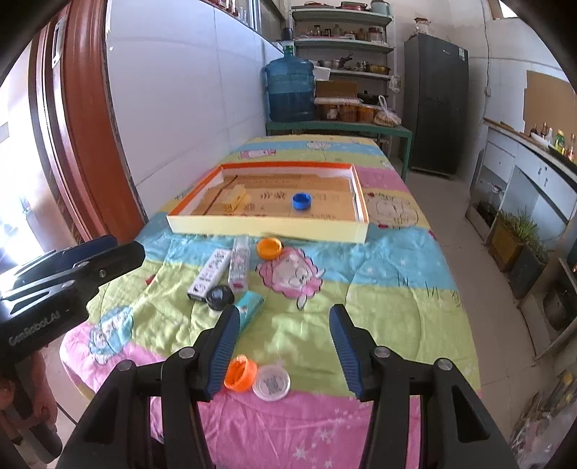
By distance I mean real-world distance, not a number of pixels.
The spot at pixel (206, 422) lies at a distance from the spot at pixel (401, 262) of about 0.274 m.
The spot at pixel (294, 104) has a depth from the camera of 1.017 m.
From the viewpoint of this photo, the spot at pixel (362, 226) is 0.267 m away.
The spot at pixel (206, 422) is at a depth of 0.132 m.
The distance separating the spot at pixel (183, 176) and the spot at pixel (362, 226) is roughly 0.421 m.
